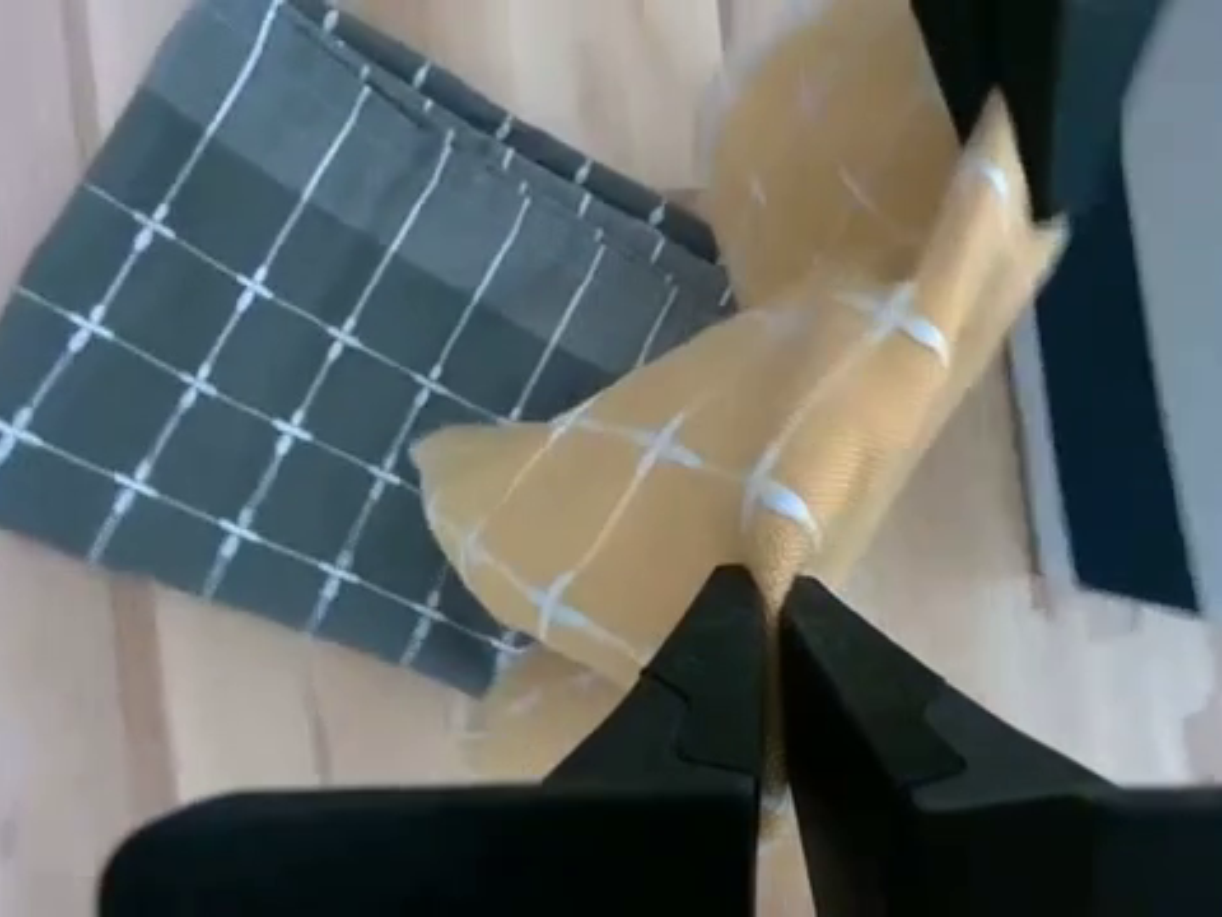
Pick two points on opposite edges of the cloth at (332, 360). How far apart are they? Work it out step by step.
Real size: about 19.3 cm
Edges: (192, 591), (488, 103)
Size in the image = sqrt((488 - 192)^2 + (591 - 103)^2) = 571 px
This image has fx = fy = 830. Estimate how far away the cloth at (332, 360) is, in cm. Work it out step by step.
Distance = focal length * real size / size in the image = 830 * 19.3 / 571 = 28.1 cm
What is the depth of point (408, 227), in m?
0.285
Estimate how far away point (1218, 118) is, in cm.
27.5
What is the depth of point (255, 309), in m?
0.264
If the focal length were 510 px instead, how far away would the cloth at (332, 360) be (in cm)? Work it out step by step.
Distance = focal length * real size / size in the image = 510 * 19.3 / 571 = 17.2 cm
